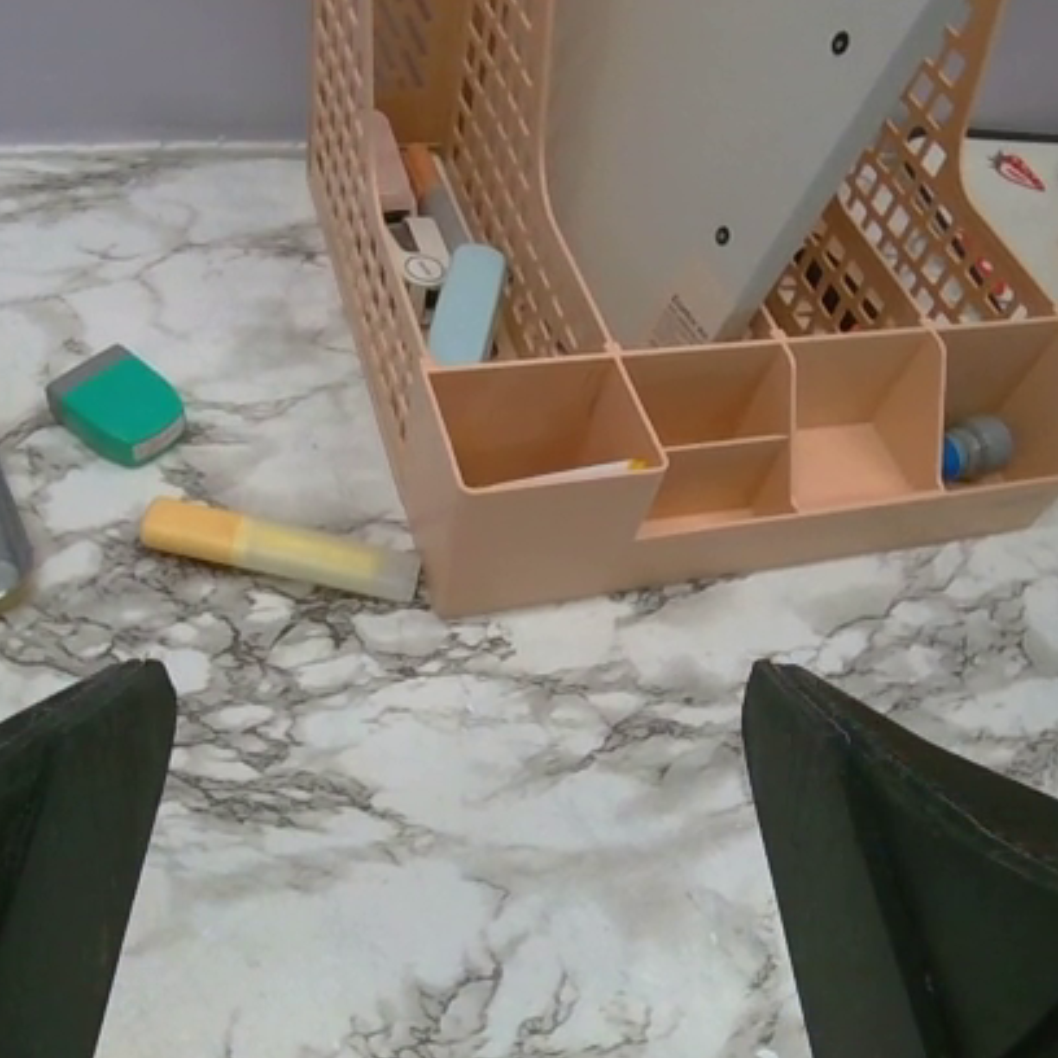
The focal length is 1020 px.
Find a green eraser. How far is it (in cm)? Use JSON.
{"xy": [115, 403], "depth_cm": 45.7}
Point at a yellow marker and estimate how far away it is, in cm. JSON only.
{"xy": [195, 532], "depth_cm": 42.6}
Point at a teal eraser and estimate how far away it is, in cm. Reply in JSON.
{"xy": [468, 307], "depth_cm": 48.3}
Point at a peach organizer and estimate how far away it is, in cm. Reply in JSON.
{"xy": [789, 442], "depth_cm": 44.8}
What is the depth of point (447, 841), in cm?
38.5
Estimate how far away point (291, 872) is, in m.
0.368
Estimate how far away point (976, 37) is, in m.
0.495
